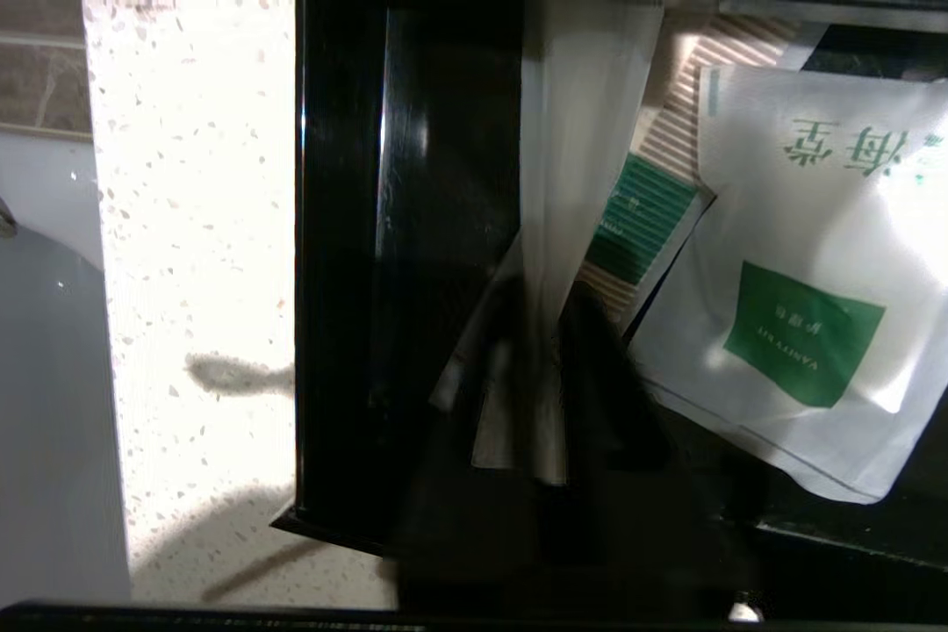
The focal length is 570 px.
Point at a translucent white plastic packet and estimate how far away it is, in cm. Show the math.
Pixel: (879, 178)
Endpoints: (788, 471), (890, 81)
Span in pixels = sqrt((890 - 788)^2 + (471 - 81)^2) = 403 px
Real span: about 8.8 cm
Distance from the camera = focal length * real span / span in pixels = 570 * 8.8 / 403 = 12.4 cm
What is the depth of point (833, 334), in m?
0.12
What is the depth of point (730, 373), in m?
0.14
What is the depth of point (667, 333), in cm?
15.2
